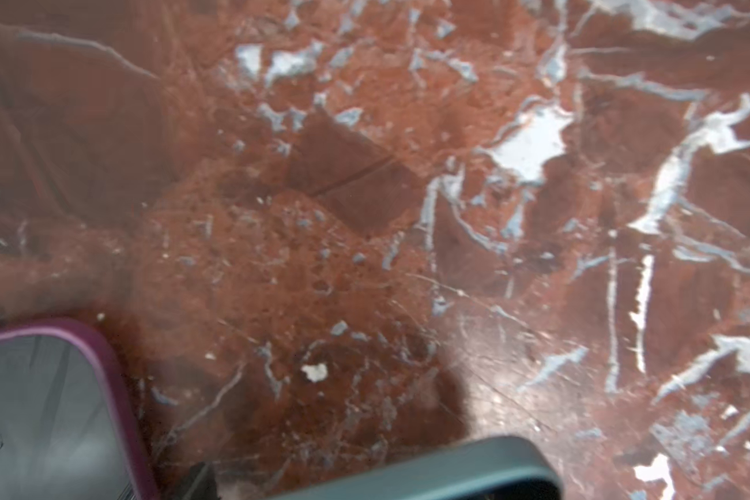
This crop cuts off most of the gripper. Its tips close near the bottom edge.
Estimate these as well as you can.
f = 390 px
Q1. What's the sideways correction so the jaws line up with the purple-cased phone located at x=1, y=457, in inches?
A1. left by 3.4

